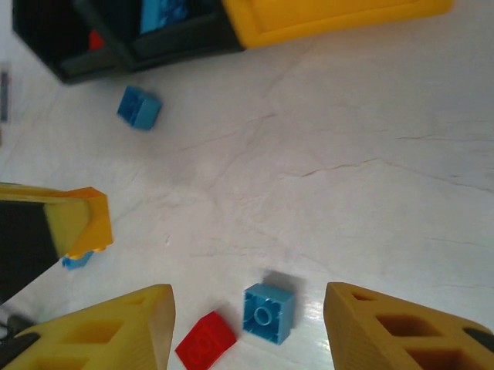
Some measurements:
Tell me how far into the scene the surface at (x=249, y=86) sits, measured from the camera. 24.2 cm
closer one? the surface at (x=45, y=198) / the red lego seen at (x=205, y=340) the surface at (x=45, y=198)
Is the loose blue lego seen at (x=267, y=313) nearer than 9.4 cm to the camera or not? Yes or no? no
